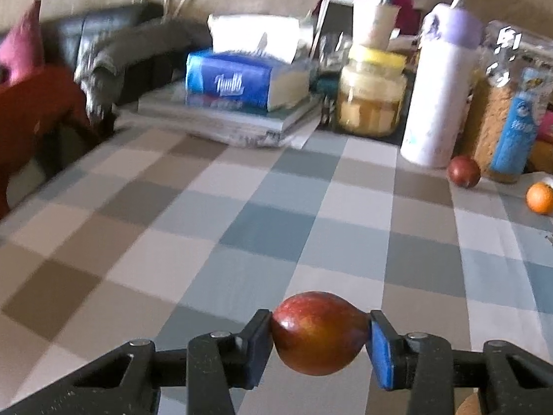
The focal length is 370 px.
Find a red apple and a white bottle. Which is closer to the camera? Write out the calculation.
Red apple: at (318, 332), depth ≈ 12.0 cm
White bottle: at (452, 31), depth ≈ 32.7 cm
Comparison: 12.0 < 32.7
Answer: red apple
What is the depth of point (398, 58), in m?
0.417
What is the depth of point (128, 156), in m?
0.365
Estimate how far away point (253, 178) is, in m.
0.352
